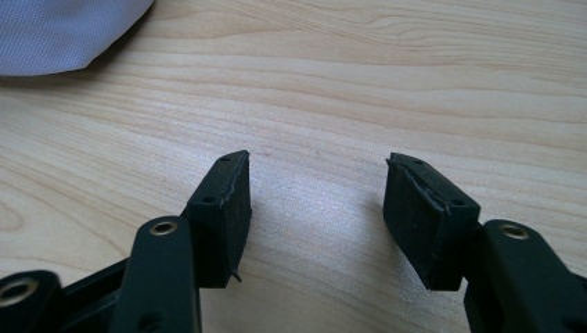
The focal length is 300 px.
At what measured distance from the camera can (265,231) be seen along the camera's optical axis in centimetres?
10.3

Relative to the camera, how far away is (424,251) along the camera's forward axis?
7.4 centimetres

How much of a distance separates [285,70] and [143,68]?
6.8cm

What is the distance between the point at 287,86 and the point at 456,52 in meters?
0.09

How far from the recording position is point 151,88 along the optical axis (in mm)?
137

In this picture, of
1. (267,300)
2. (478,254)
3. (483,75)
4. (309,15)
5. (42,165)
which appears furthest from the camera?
(309,15)

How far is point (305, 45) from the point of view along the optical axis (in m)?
0.15

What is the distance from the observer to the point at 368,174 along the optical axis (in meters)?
0.11

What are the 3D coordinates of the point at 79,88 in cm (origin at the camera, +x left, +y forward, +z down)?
(9.7, 13.6, -3.6)

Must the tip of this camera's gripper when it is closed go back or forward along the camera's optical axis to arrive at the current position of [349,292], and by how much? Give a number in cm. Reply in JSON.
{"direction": "back", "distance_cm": 1.9}

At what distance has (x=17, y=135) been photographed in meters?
0.12

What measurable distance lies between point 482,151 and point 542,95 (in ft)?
0.16

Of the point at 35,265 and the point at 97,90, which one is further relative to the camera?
the point at 97,90

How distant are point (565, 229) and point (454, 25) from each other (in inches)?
4.43

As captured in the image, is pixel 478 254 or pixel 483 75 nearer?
pixel 478 254

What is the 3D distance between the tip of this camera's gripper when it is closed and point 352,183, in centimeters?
1.4

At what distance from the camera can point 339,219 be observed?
105 millimetres

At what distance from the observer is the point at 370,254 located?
3.91 inches

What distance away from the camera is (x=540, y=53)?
148 millimetres

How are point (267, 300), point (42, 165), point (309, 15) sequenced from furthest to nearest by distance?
point (309, 15) > point (42, 165) > point (267, 300)

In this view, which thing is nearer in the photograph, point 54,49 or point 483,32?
point 54,49

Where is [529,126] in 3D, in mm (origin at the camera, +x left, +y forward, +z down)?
(-100, 126, -17)

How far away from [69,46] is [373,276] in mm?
151

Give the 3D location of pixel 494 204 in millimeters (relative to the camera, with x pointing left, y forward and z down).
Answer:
(-73, 108, 13)

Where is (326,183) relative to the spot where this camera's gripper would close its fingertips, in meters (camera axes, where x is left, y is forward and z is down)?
(-0.004, 0.000, -0.002)

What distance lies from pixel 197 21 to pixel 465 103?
14.0 cm

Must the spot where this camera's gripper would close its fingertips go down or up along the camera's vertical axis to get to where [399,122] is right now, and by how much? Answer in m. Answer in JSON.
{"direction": "up", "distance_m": 0.027}
